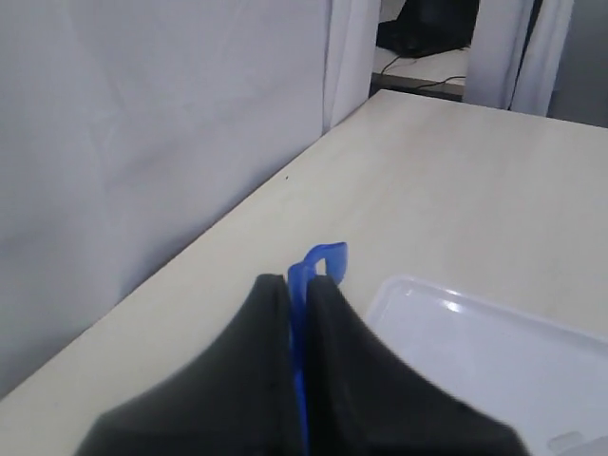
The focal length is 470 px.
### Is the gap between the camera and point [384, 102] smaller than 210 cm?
Yes.

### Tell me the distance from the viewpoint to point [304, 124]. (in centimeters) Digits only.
79.0

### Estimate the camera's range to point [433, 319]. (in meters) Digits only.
0.469

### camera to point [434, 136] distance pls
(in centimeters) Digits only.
82.5

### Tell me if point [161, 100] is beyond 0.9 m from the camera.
No.

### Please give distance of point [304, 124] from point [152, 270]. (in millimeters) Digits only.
366

